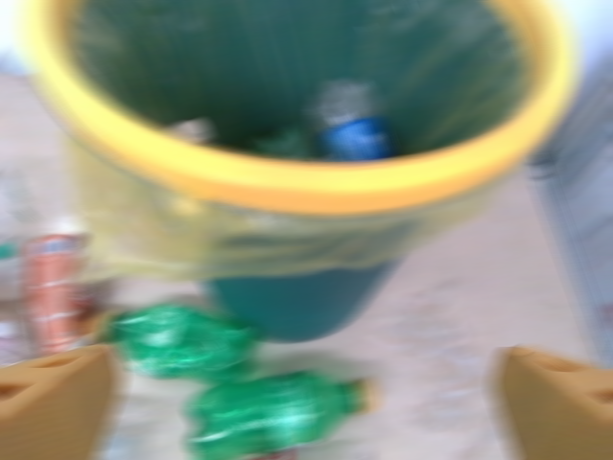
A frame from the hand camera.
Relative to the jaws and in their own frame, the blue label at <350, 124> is 0.035 meters right, 0.007 meters up and 0.255 meters forward.
